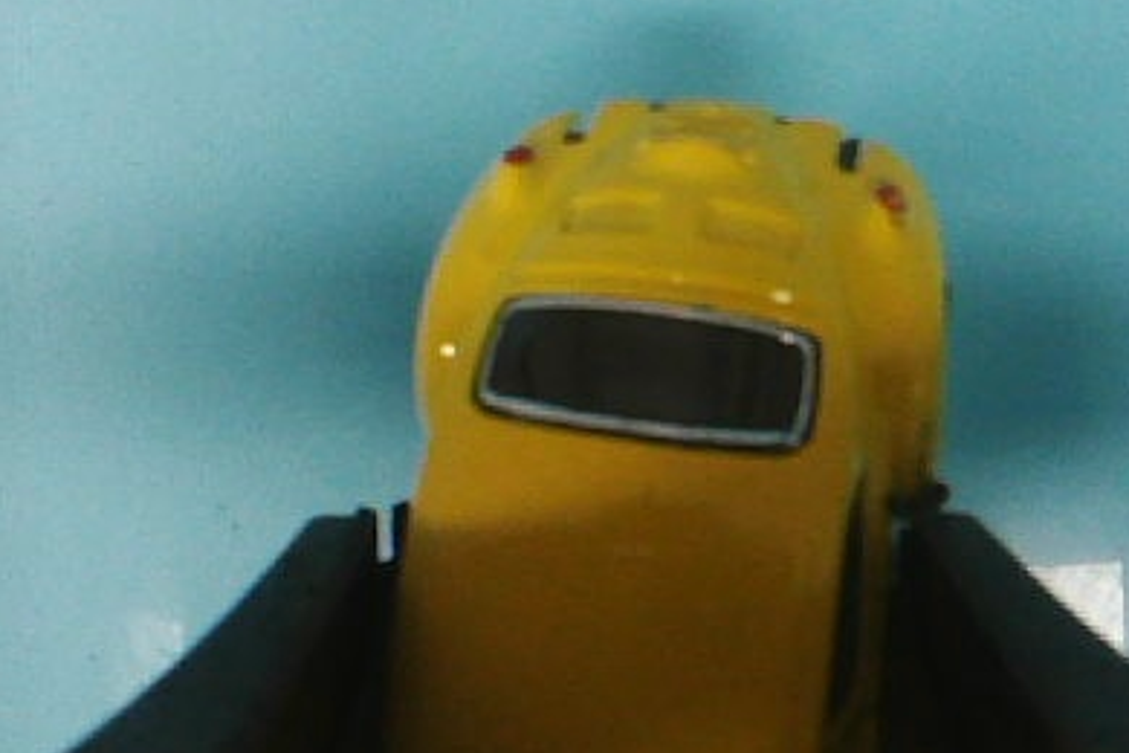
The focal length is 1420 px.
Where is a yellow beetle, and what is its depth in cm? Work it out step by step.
Location: (684, 320)
Opposite edges: (413, 518), (887, 577)
Apparent span = sqrt((887 - 413)^2 + (577 - 518)^2) = 478 px
Actual span: about 3.8 cm
Distance from the camera = focal length * actual span / apparent span = 1420 * 3.8 / 478 = 11.3 cm
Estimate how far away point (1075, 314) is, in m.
0.19
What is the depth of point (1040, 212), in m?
0.19
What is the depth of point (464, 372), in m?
0.11
